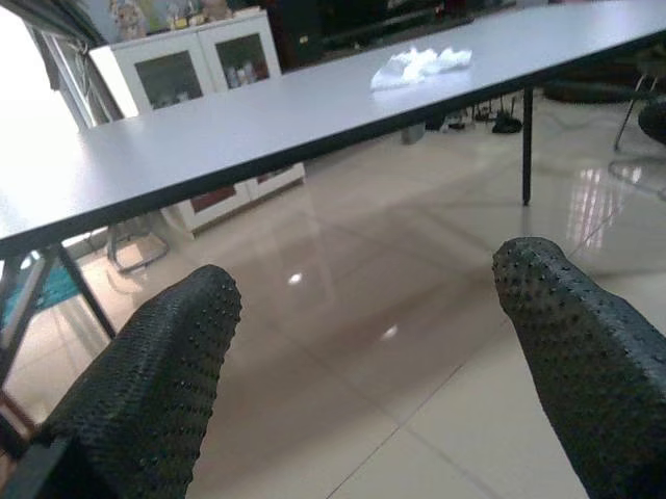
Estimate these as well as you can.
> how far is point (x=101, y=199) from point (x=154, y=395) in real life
495 mm.
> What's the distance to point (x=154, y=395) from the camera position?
61 mm.
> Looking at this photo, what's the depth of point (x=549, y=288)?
80 mm.
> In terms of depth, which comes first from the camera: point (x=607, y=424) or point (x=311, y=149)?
Point (x=607, y=424).
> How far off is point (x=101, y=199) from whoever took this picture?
485 mm.
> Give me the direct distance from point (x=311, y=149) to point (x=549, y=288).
467 mm.
